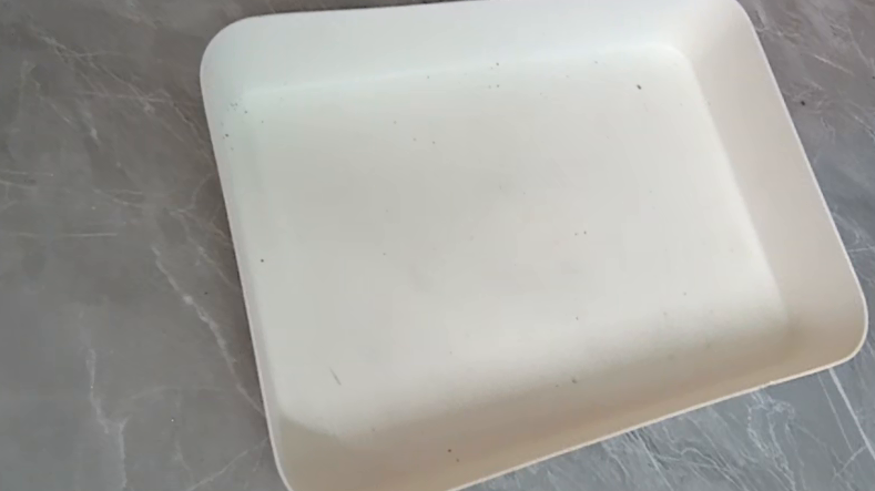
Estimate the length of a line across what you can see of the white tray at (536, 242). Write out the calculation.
True span ≈ 27.2 cm
Edges: (243, 290), (785, 110)
Span in the image = √((785 - 243)² + (290 - 110)²) = 571 px
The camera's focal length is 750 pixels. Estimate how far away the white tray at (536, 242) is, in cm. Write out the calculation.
Distance from the camera = focal length · true span / span in the image = 750 · 27.2 / 571 = 35.7 cm
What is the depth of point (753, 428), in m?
0.354
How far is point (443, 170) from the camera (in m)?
0.349
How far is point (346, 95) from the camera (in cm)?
34.7
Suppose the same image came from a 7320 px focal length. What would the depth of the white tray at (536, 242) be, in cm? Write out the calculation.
Distance from the camera = focal length · true span / span in the image = 7320 · 27.2 / 571 = 348.7 cm
